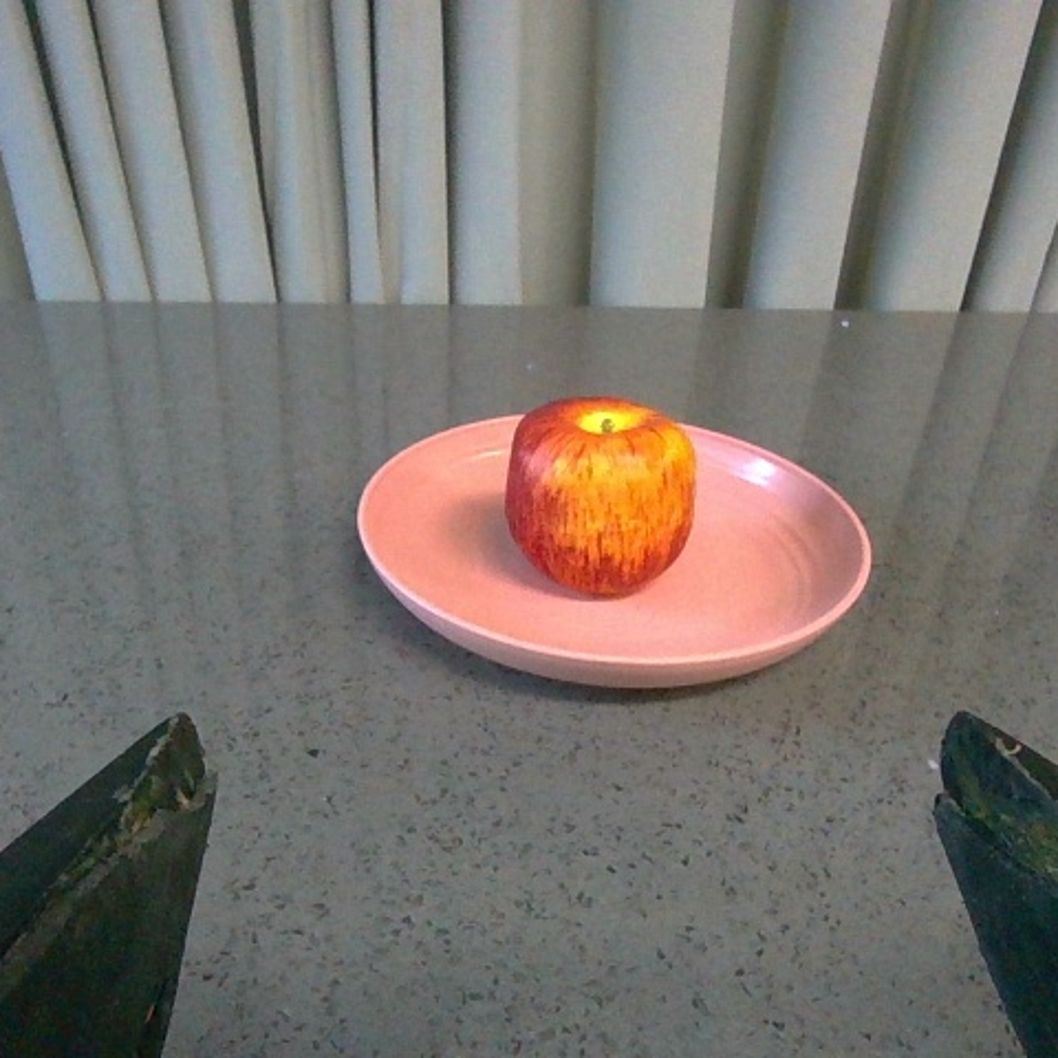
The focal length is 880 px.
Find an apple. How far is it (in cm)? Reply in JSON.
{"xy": [598, 497], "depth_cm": 29.7}
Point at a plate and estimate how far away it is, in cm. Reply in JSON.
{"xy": [770, 571], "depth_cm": 34.7}
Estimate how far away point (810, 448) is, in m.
0.479
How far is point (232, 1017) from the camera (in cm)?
19.4
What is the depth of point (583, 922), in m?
0.216
